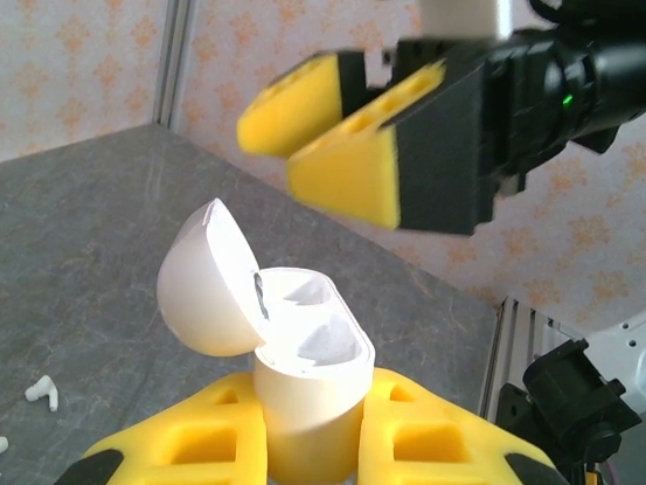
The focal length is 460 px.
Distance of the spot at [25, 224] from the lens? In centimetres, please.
54 cm
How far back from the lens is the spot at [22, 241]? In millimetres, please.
516 mm
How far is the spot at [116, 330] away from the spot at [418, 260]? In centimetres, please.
52 cm
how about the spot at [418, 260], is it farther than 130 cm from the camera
nope
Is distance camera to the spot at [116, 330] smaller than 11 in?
nope
